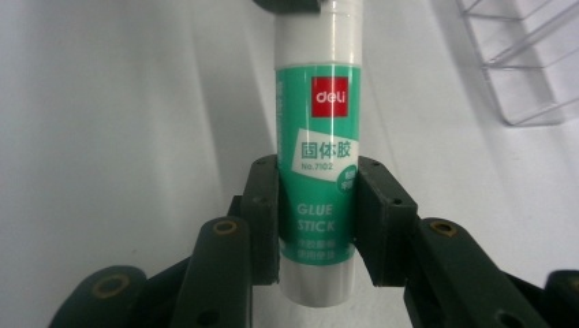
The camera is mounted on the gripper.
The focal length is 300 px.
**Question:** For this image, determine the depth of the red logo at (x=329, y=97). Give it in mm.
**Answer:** 71 mm or so.

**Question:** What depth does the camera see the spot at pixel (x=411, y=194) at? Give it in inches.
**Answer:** Close to 6.0 in.

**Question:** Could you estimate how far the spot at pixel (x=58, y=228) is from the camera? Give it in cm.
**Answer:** 10.7 cm, roughly.

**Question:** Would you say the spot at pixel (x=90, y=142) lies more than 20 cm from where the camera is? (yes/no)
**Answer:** no

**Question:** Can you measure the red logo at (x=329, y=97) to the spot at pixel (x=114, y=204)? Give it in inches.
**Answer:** Roughly 3.7 in in a straight line.

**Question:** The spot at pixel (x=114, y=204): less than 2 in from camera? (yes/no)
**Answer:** no

